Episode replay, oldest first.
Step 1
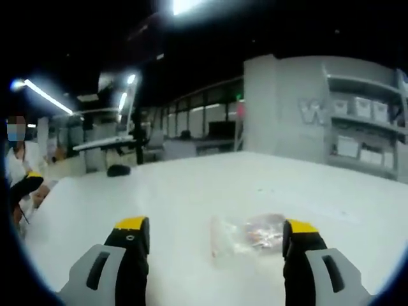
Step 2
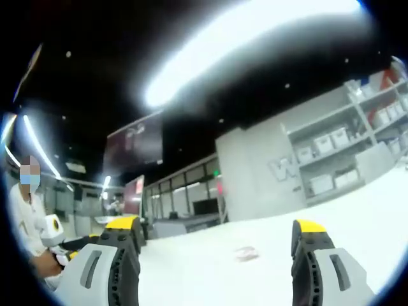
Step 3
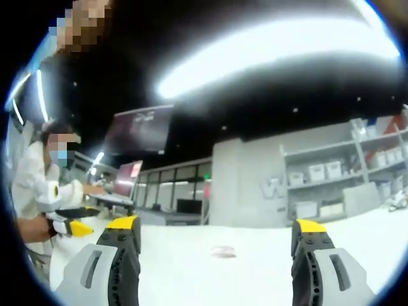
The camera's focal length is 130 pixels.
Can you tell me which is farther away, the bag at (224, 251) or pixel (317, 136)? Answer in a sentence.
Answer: Depth comparison of the bag at (224, 251) and pixel (317, 136): the farther is pixel (317, 136).
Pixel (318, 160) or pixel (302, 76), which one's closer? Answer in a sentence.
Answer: In the depth comparison of pixel (302, 76) and pixel (318, 160), the closer one is pixel (302, 76).
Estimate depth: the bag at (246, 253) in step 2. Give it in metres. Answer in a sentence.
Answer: The bag at (246, 253) in step 2 is at a depth of 0.30 meters.
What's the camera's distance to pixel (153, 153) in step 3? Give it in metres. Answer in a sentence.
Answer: The distance between the lens and pixel (153, 153) in step 3 is 0.72 meters.
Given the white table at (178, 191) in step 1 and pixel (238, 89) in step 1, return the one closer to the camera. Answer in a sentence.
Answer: Of the white table at (178, 191) in step 1 and pixel (238, 89) in step 1, the lower depth value goes to the white table at (178, 191) in step 1.
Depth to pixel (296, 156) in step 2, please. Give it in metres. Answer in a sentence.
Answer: Pixel (296, 156) in step 2 is at a depth of 2.02 meters.
